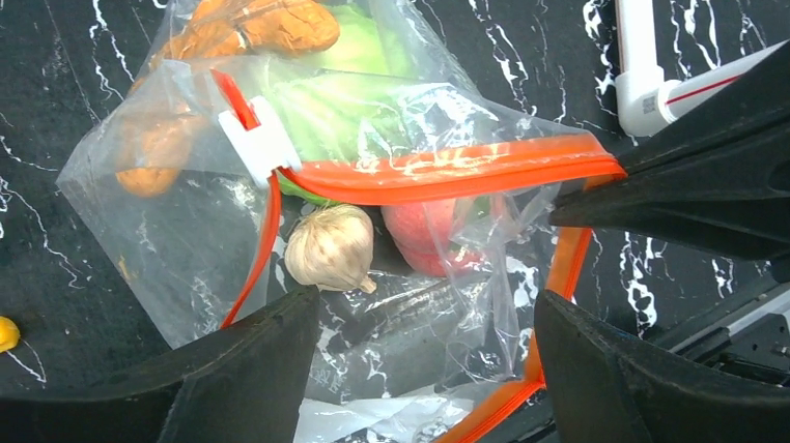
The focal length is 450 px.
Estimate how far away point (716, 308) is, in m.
0.400
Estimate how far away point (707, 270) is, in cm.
39.6
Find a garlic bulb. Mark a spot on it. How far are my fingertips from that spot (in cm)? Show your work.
Where the fingertips would meet: at (424, 300), depth: about 14.9 cm
Garlic bulb: at (328, 255), depth: about 20.9 cm
Forward = object depth - fingertip depth = 20.9 - 14.9 = 6.0 cm
Right of the fingertips: about -4.6 cm
Down from the fingertips: about -1.4 cm
Straight-line distance = sqrt(forward^2 + right^2 + down^2) = sqrt(6.0^2 + (-4.6)^2 + (-1.4)^2) = 7.7 cm
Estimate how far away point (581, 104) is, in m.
0.345
